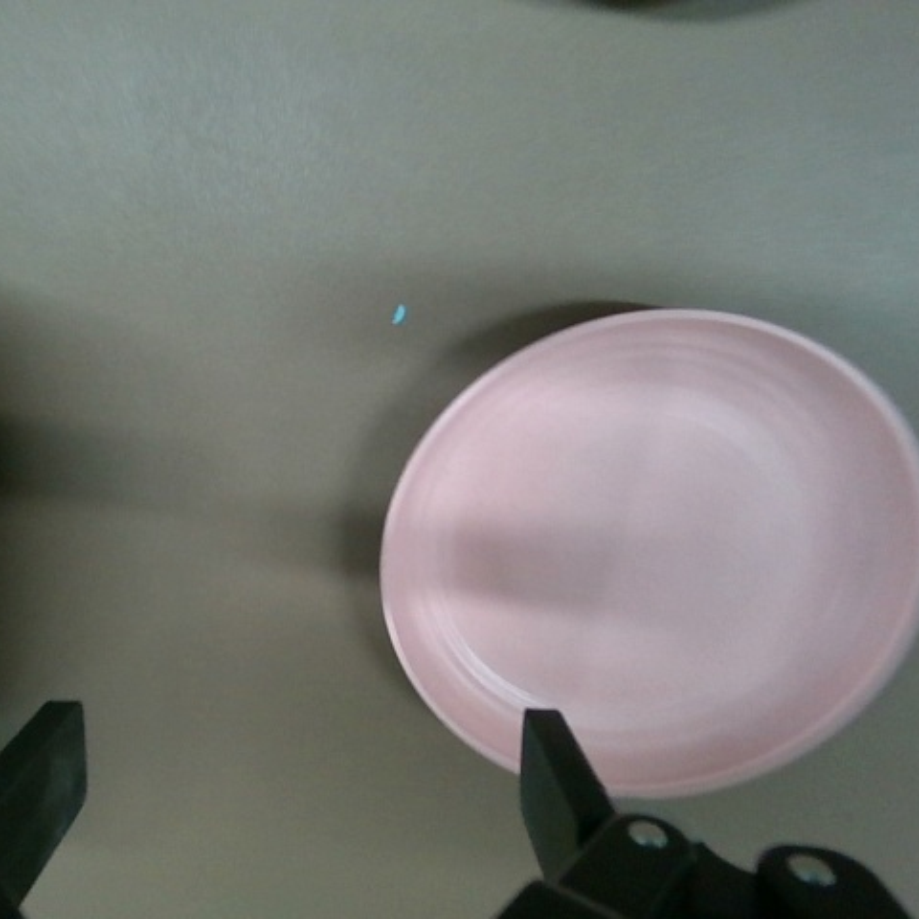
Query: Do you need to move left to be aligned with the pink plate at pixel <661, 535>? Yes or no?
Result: No.
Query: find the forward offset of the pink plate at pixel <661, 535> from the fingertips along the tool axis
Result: Approximately 13.1cm.
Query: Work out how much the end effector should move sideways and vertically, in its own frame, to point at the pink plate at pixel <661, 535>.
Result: Right 13.3cm and up 2.4cm.
